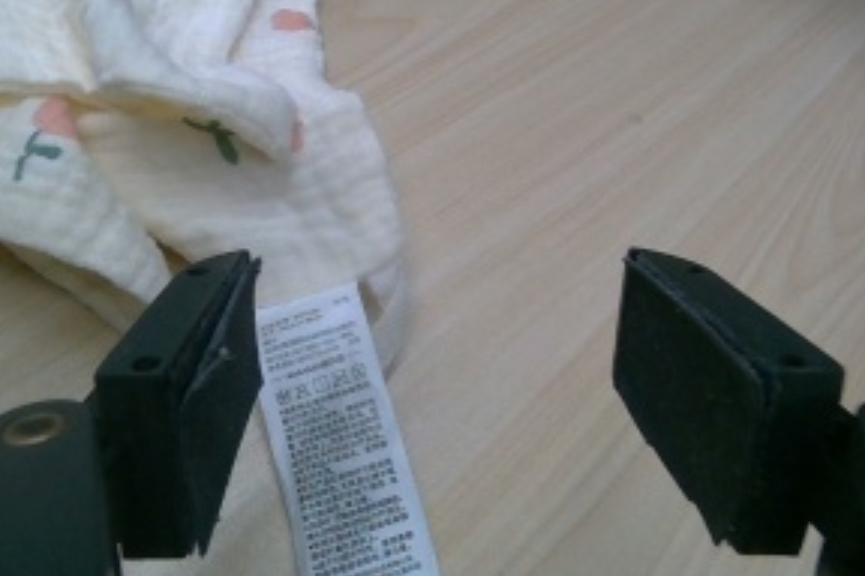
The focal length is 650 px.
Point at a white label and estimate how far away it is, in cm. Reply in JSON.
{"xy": [346, 442], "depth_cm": 15.5}
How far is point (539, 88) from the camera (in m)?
0.247
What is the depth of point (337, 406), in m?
0.160
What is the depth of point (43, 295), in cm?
16.1
